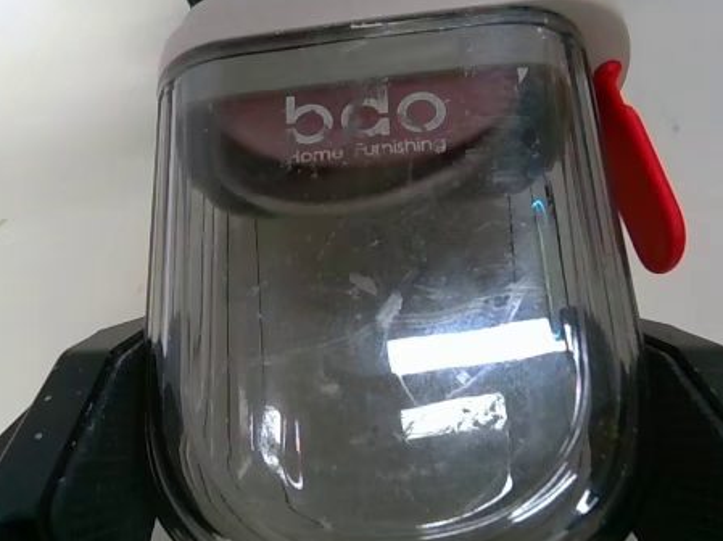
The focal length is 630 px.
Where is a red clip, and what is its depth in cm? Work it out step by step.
Position in the image: (648, 203)
Endpoints: (596, 75), (672, 266)
Apparent size = sqrt((672 - 596)**2 + (266 - 75)**2) = 206 px
Physical size ~ 3.1 cm
Depth = focal length * physical size / apparent size = 630 * 3.1 / 206 = 9.5 cm
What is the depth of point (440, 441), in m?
0.077
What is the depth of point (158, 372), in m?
0.083
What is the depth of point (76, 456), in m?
0.063
